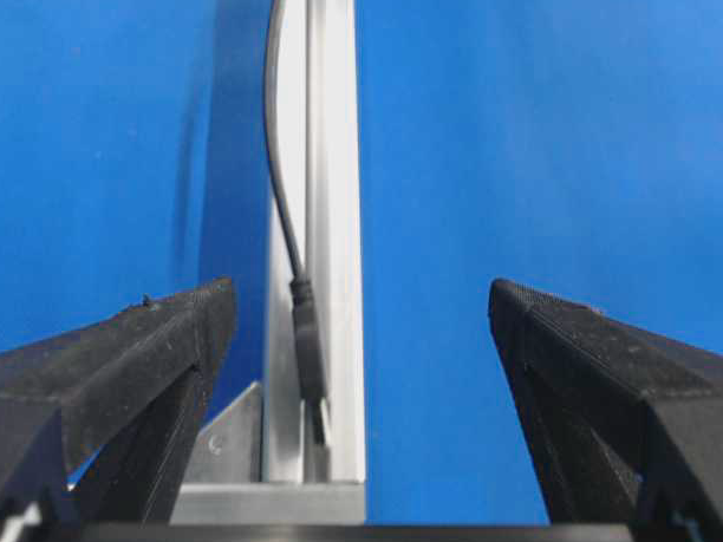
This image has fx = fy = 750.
depth reading for pixel x=484, y=314: 280 mm
camera depth of pixel x=604, y=106: 332 mm
farther from viewpoint pixel x=150, y=483 vs pixel x=342, y=243: Pixel x=342, y=243
pixel x=71, y=163 distance to camera: 272 mm
depth of pixel x=412, y=43: 326 mm
pixel x=145, y=189 distance to camera: 274 mm
